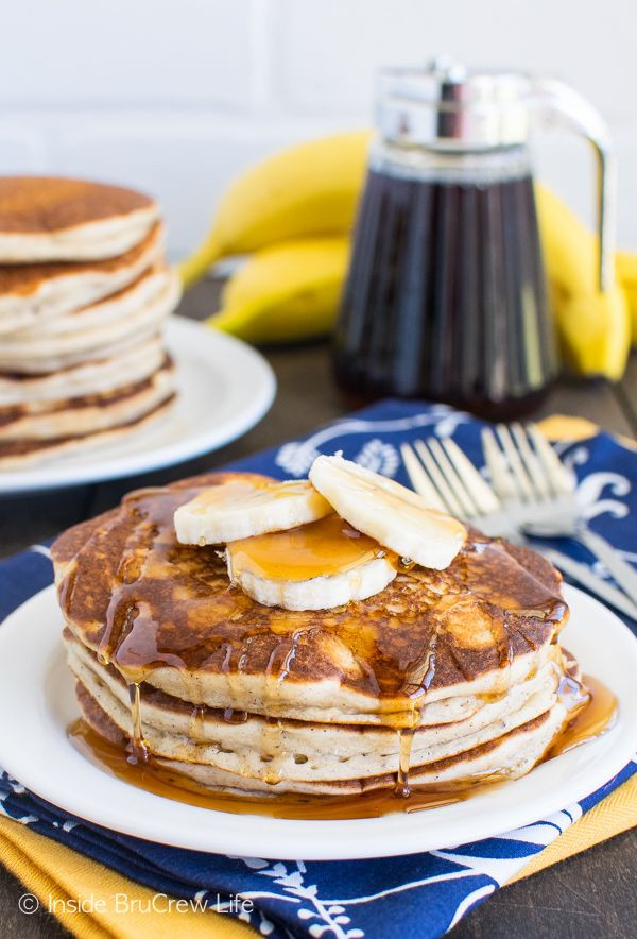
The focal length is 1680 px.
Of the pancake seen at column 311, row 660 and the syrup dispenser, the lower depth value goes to the pancake.
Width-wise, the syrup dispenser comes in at 5 inches.
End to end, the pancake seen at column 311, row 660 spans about 5 inches.
